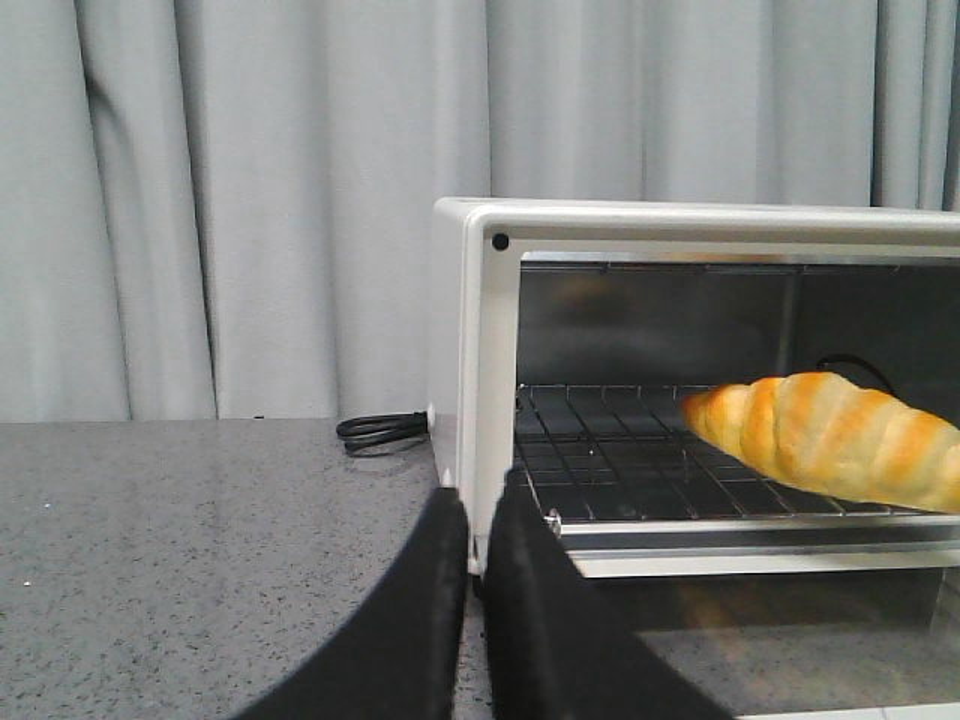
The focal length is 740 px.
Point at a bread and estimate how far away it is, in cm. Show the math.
Pixel: (818, 434)
Opposite edges: (812, 491), (838, 376)
Apparent size = √((838 - 812)² + (491 - 376)²) = 118 px
Actual size ≈ 5.7 cm
Depth = focal length × actual size / apparent size = 740 × 5.7 / 118 = 35.7 cm
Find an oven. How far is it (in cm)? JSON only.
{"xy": [585, 315], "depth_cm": 55.4}
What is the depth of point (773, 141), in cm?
68.1
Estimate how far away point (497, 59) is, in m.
0.665
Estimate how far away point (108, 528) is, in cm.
45.5
